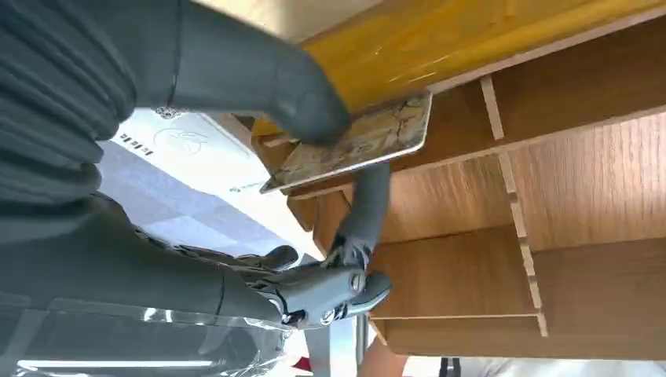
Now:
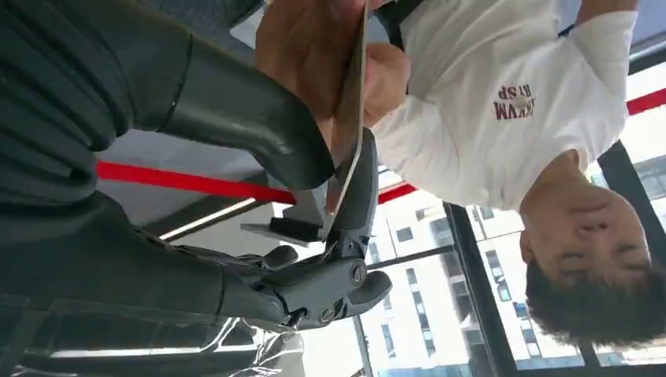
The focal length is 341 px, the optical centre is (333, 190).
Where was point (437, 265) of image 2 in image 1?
out of view
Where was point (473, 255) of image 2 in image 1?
out of view
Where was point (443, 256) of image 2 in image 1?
out of view
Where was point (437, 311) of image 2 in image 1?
out of view
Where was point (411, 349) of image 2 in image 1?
out of view
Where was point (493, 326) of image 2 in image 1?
out of view
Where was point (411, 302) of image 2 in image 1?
out of view
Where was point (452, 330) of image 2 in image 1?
out of view
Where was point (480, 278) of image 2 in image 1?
out of view
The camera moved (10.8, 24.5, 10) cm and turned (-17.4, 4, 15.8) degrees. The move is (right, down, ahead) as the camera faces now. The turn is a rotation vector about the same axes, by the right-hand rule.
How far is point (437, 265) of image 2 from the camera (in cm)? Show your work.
In image 1: out of view, so can't triangulate
Estimated depth ≈ 360.3 cm
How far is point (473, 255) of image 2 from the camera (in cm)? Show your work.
In image 1: out of view, so can't triangulate
Estimated depth ≈ 337.6 cm
